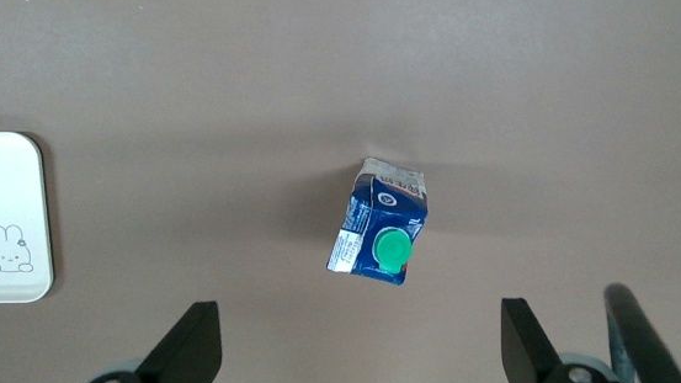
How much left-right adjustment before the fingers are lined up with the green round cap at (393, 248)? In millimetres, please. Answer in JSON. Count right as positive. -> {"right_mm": 14}
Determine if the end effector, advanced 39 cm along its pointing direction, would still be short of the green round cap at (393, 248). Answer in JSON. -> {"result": false}
